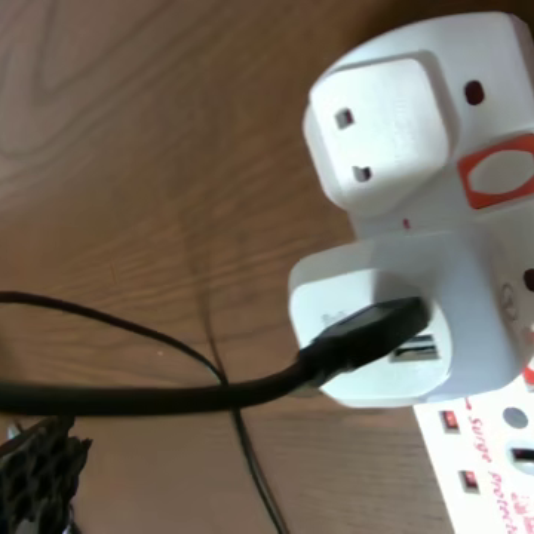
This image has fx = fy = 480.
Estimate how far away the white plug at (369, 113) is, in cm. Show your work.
Physical size ≈ 4.3 cm
Edge pixels: (354, 66), (399, 201)
Size in pixels = sqrt((399 - 354)^2 + (201 - 66)^2) = 142 px
Distance from the camera = focal length * physical size / size in pixels = 480 * 4.3 / 142 = 14.5 cm
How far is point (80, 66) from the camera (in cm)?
29.4
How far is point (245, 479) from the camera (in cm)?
29.8
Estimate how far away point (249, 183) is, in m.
0.23
